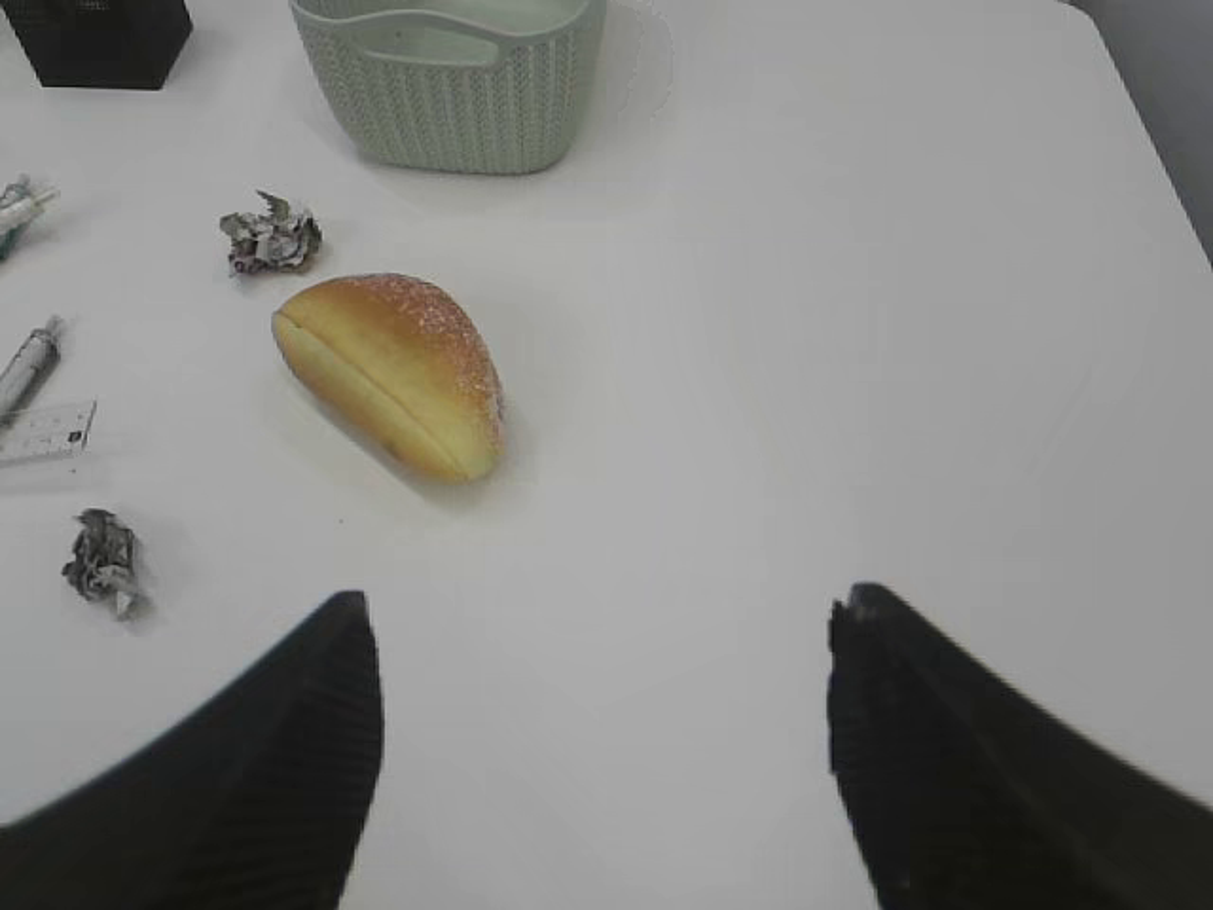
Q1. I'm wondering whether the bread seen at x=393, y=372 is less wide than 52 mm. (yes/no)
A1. no

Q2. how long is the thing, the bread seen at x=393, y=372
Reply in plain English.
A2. The longest visible dimension of the bread seen at x=393, y=372 is 103 mm.

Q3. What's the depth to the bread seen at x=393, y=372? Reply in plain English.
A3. In this image, the depth of the bread seen at x=393, y=372 is roughly 361 mm.

